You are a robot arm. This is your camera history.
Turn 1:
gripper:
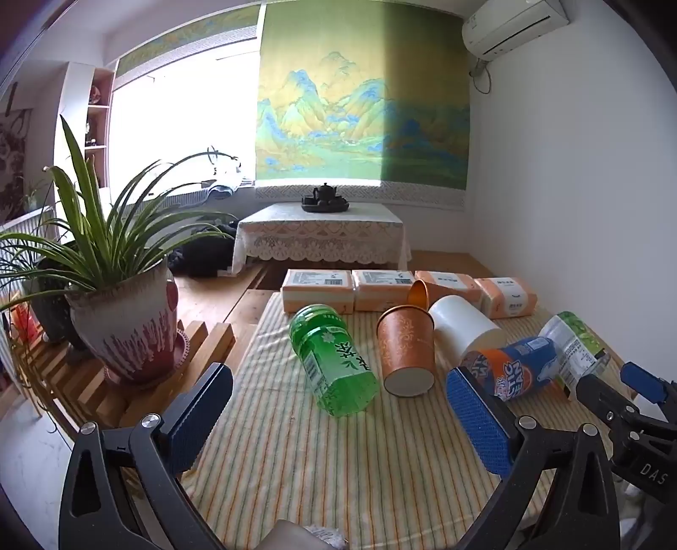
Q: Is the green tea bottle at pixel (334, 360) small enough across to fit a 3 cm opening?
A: No.
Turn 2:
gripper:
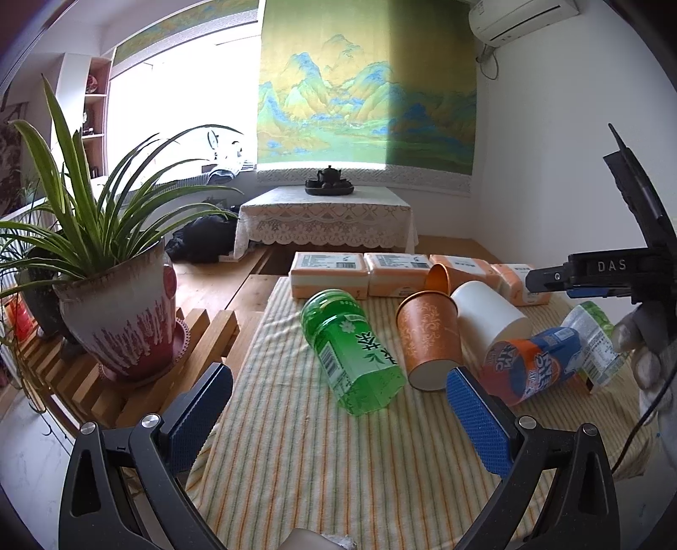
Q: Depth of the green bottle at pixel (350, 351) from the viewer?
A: Roughly 21 cm from the viewpoint.
